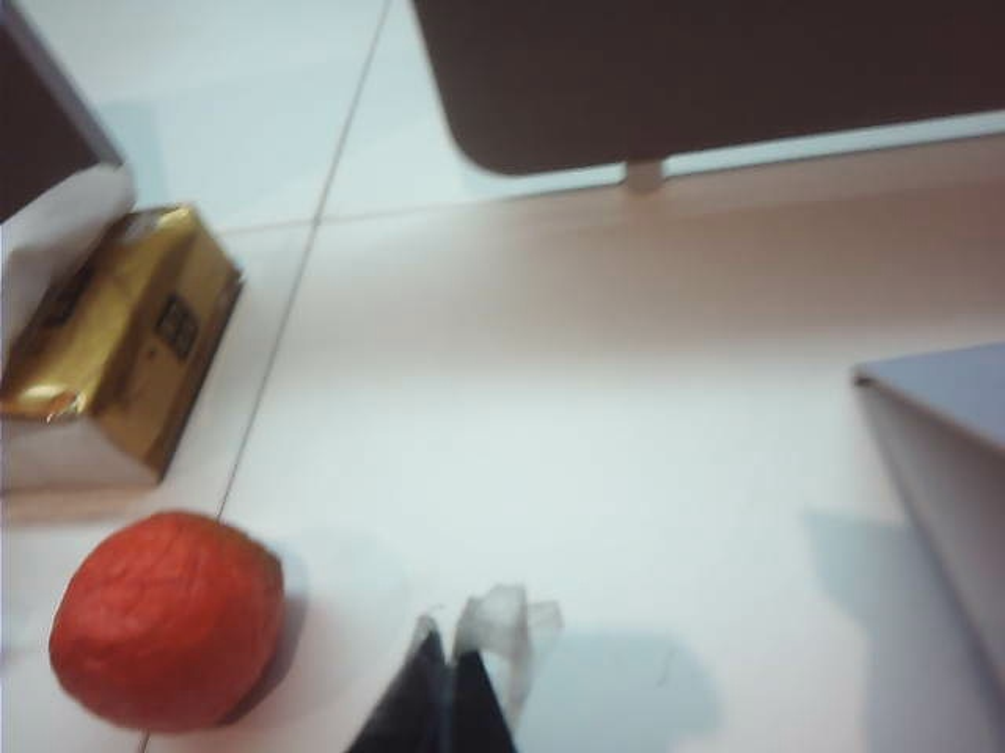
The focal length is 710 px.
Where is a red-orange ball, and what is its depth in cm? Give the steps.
Pixel: (164, 618)
Endpoints: (76, 573), (264, 675)
Span in the image = sqrt((264 - 76)**2 + (675 - 573)**2) = 214 px
Actual span ~ 7.1 cm
Distance = focal length * actual span / span in the image = 710 * 7.1 / 214 = 23.6 cm
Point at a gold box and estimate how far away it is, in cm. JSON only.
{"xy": [126, 339], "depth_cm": 32.3}
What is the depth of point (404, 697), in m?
0.082
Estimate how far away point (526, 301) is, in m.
0.367
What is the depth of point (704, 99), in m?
0.354
